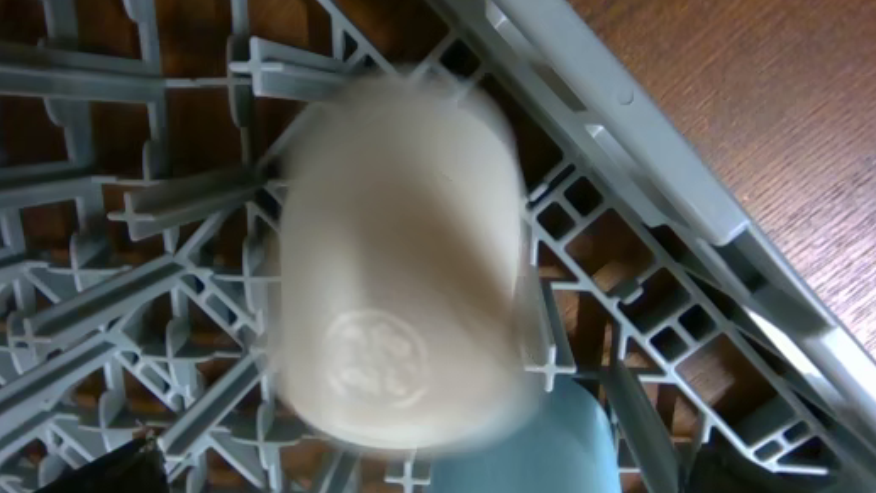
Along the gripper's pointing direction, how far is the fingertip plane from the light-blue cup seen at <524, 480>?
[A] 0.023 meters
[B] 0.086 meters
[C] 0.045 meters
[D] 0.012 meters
[C]
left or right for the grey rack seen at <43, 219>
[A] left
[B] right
[A]
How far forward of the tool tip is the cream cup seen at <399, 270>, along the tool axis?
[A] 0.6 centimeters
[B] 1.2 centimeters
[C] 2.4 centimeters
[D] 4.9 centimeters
[D]
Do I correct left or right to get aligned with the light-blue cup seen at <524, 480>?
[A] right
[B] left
[A]
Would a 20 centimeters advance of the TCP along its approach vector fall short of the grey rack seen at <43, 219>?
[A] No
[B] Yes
[A]
